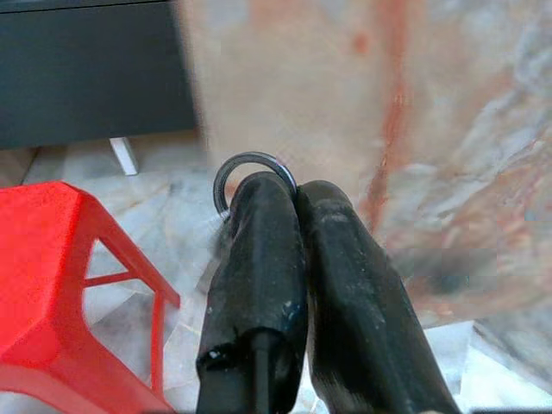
proximity winner point (507, 237) vs point (399, 43) = Point (399, 43).
depth separation point (448, 91) to point (20, 120) = 0.593 m.
distance from point (20, 120) to point (399, 43) = 0.942 m.
point (444, 15) distance from viewpoint = 0.215 m.
closest to lens, point (387, 208) or point (128, 272) = Point (387, 208).
point-to-point distance point (507, 237)–point (444, 15) = 0.291 m.
est. distance point (387, 208) to point (448, 91) = 0.114 m.
